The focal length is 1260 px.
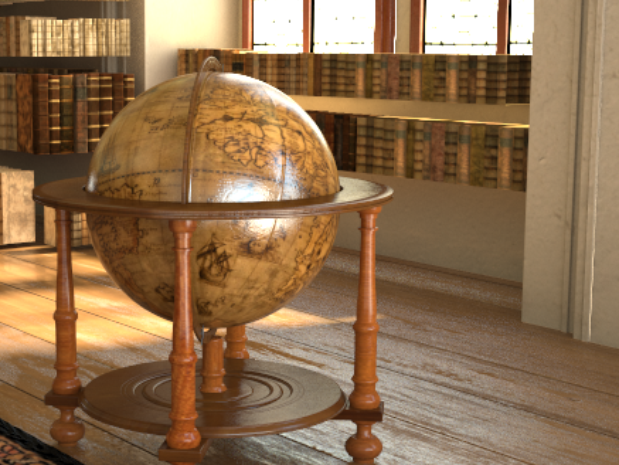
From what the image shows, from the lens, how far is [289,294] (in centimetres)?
432

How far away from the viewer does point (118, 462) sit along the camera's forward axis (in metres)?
4.46

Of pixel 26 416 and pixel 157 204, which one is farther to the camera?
pixel 26 416

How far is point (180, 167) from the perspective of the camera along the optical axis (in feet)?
13.3

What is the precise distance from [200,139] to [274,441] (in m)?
1.31

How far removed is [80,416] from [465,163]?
3326 millimetres

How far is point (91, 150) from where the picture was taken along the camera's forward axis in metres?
9.40

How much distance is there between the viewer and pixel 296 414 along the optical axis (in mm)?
4279

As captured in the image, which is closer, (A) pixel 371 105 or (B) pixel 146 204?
(B) pixel 146 204

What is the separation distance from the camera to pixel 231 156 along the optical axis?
4.05m

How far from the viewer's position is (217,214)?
385 cm

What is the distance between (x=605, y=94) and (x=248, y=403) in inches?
111

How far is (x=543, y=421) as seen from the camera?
5091 millimetres

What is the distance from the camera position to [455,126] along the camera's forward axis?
758cm

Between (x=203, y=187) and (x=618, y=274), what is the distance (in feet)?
9.78

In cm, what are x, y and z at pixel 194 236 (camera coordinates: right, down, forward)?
(-37, 1, 404)

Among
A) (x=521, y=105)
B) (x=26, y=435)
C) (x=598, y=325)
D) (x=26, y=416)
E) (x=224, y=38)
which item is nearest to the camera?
(x=26, y=435)

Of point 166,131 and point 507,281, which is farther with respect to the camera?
point 507,281

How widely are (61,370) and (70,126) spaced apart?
4.94 m

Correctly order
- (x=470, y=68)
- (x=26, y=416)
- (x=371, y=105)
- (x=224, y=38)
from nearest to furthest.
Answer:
(x=26, y=416)
(x=470, y=68)
(x=371, y=105)
(x=224, y=38)

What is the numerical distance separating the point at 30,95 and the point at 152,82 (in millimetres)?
1045

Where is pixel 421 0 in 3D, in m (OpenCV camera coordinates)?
(0.74, -1.55, 8.52)

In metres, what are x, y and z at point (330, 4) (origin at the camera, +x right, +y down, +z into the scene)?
(0.15, -1.67, 9.31)
